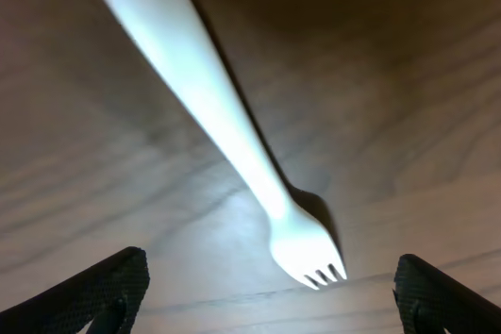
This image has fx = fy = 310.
Operator: Does the white utensil handle appear on the left or right relative to the tool tip?
Robot: left
Operator: How far forward along the gripper's axis does the white utensil handle sit relative to the gripper's fingertips?
Robot: 3.2 centimeters
Operator: up or down in the picture so the gripper points at the white utensil handle
Robot: up
